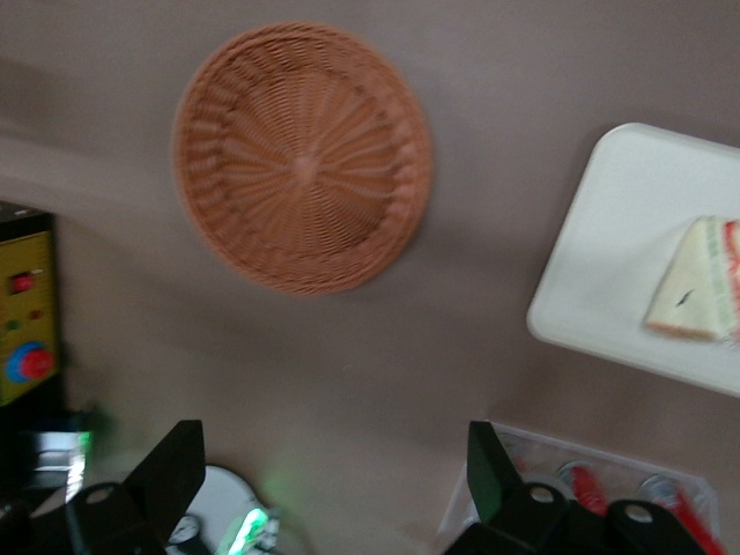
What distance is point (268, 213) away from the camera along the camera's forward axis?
56.2cm

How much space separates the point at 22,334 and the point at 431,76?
2.052 ft

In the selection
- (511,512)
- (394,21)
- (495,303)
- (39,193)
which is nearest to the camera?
(511,512)

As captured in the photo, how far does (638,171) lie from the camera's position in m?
0.493

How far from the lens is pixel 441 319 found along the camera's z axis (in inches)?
23.09

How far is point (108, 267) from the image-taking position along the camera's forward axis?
2.078ft

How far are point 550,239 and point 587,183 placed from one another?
0.245 ft

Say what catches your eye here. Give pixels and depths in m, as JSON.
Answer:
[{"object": "tray", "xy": [612, 249], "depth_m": 0.524}, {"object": "sandwich", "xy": [695, 283], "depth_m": 0.513}, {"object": "basket", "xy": [303, 155], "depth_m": 0.534}]

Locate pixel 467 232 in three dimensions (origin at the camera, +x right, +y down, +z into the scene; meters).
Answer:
(0.115, -0.062, 0.546)

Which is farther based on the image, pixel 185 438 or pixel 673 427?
pixel 673 427

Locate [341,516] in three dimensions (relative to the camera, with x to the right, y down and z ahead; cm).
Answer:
(-5.1, 37.6, 72.0)

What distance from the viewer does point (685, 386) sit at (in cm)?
56.8

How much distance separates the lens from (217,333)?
64.3cm

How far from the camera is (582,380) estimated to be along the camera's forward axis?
1.924 ft

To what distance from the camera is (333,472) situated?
2.276ft

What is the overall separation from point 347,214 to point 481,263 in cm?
17.6

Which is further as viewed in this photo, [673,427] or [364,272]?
[673,427]

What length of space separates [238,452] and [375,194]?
464 mm
